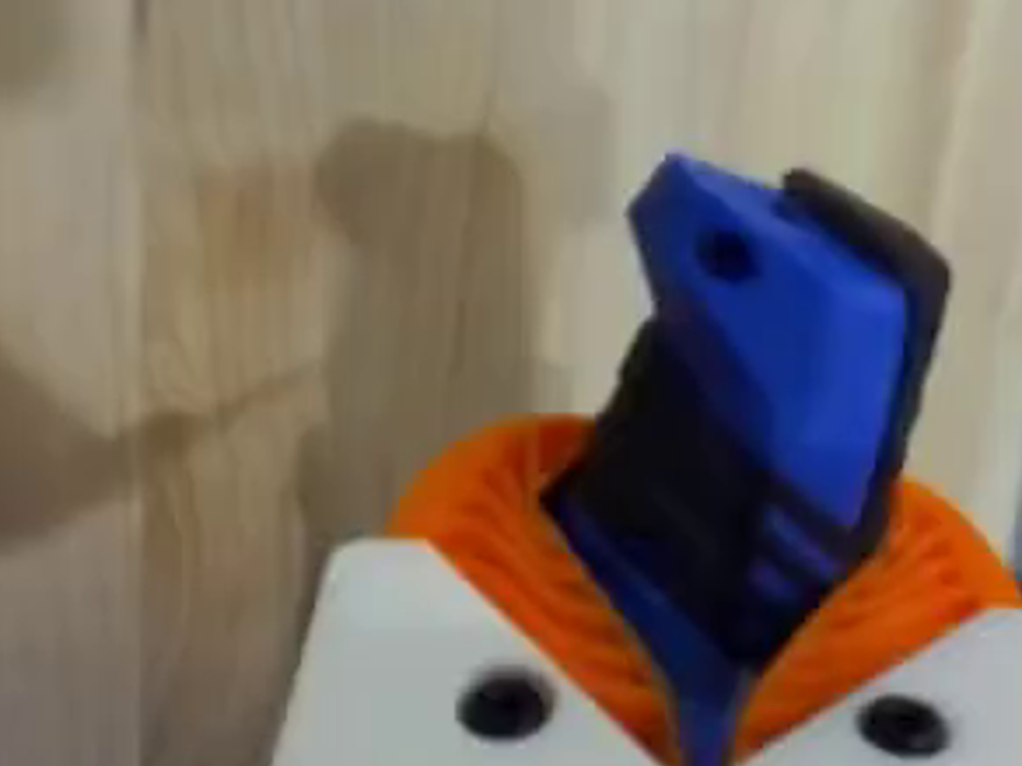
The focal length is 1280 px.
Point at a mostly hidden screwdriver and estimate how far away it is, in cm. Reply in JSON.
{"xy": [757, 424], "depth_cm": 16.2}
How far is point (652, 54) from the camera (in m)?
0.27
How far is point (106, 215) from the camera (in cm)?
19.5
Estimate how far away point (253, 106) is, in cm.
20.8
